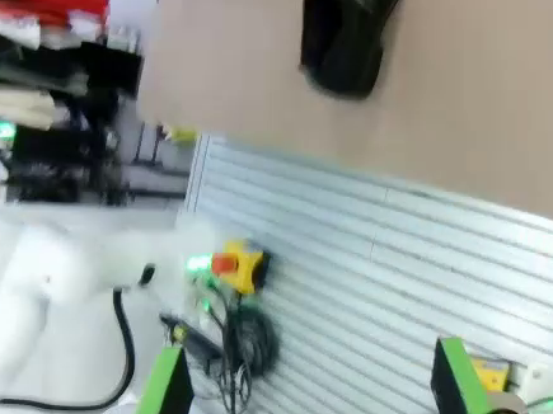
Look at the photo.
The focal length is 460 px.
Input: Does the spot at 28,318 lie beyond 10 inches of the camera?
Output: yep
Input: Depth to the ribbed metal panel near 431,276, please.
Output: approx. 25.5 inches
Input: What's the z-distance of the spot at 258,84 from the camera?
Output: approx. 28.3 inches
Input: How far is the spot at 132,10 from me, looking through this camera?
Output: approx. 119.8 inches
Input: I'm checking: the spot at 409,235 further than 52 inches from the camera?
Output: nope
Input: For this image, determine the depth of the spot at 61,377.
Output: approx. 73.1 inches
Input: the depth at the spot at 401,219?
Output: approx. 27.0 inches
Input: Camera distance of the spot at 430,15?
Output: approx. 20.1 inches
